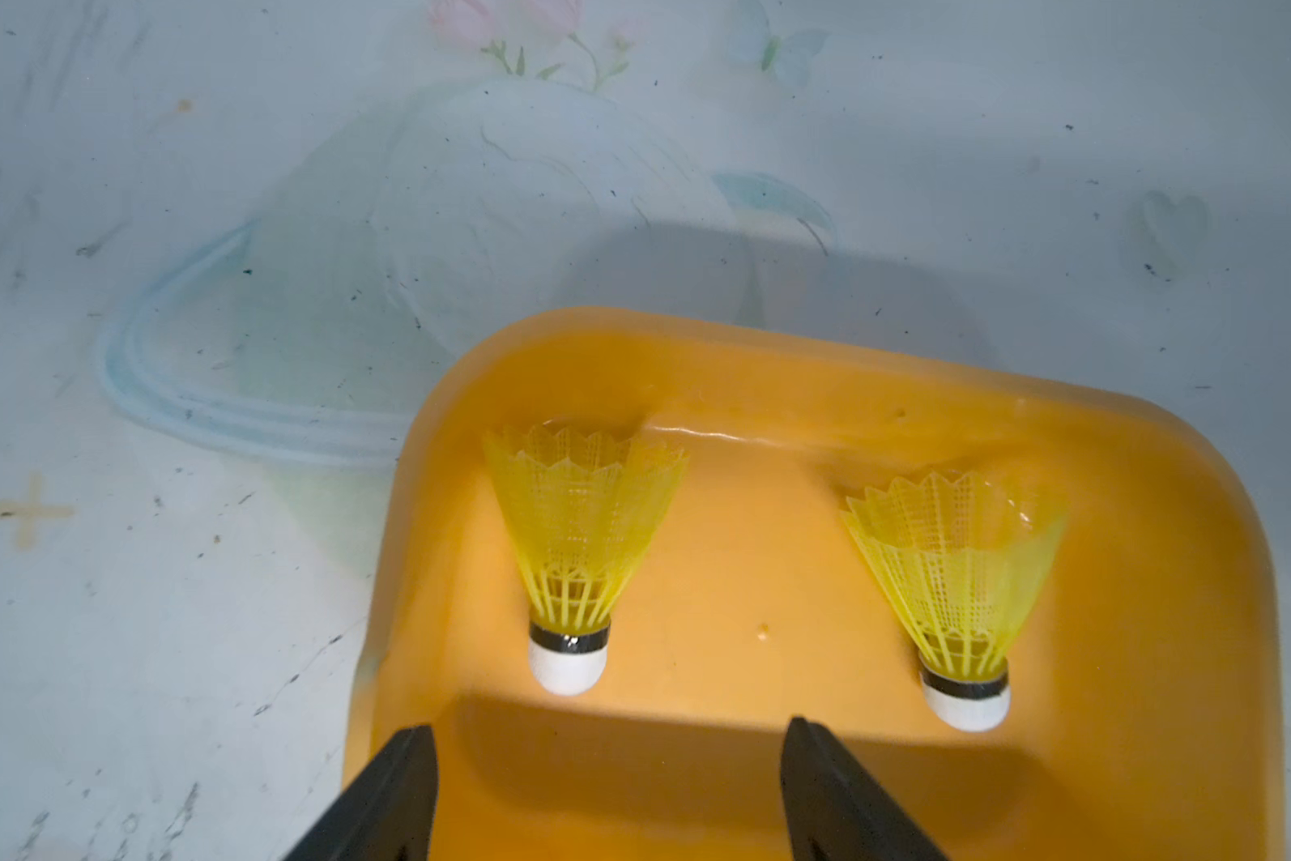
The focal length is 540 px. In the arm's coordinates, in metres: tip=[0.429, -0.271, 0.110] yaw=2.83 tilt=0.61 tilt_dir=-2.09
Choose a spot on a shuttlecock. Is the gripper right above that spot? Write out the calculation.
Shuttlecock: at (585, 490)
Going straight down, the gripper lands at: (575, 634)
Offset right in the picture ≈ 0.002 m
Offset up in the picture ≈ 0.040 m
Picture right, in the arm's axes = (cos(yaw), sin(yaw)) = (cos(2.83), sin(2.83)) = (-0.952, 0.307)
Picture up, in the arm's axes = (-sin(yaw), cos(yaw)) = (-0.307, -0.952)
Move = offset right × picture right + offset up × picture up = 0.002 × (-0.952, 0.307) + 0.040 × (-0.307, -0.952) = (-0.014, -0.037) m
New position = tip + move = (0.429, -0.271) + (-0.014, -0.037) = (0.415, -0.308) m
Distance to move = √((-0.014)² + (-0.037)²) = 0.040 m
Lined up (within 0.02 m)? 0.040 ≥ 0.02, so no
